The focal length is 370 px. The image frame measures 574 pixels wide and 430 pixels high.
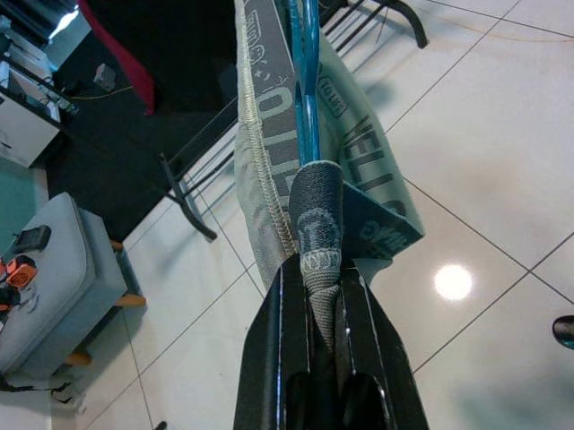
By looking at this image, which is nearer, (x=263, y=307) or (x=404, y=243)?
(x=263, y=307)

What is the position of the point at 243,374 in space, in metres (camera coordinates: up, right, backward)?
(-0.031, -0.009, -0.071)

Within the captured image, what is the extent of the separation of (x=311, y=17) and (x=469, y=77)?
113.0cm

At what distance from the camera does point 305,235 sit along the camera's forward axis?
0.09m

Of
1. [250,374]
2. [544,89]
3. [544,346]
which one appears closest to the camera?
[250,374]

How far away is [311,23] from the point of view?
0.12 meters

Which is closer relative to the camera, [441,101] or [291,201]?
[291,201]

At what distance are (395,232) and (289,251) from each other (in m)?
0.04

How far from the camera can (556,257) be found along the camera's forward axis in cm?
79.2

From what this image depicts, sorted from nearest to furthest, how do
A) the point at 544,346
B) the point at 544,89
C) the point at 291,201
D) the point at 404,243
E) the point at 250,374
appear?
the point at 250,374
the point at 291,201
the point at 404,243
the point at 544,346
the point at 544,89

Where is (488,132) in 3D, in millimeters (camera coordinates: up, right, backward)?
(220, 534, -969)

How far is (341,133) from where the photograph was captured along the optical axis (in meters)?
0.17

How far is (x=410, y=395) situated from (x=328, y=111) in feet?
0.44

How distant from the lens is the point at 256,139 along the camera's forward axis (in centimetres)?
14.6

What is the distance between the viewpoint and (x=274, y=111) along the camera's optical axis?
14.5 centimetres

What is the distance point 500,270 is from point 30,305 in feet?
4.18

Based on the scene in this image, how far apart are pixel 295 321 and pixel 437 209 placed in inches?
37.91

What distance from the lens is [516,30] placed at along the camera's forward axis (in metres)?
1.06

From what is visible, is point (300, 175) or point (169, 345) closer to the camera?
point (300, 175)

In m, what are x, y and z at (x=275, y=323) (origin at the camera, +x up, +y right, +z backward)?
(-0.023, -0.003, -0.075)

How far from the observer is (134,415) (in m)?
1.12

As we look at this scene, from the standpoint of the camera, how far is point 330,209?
88 millimetres
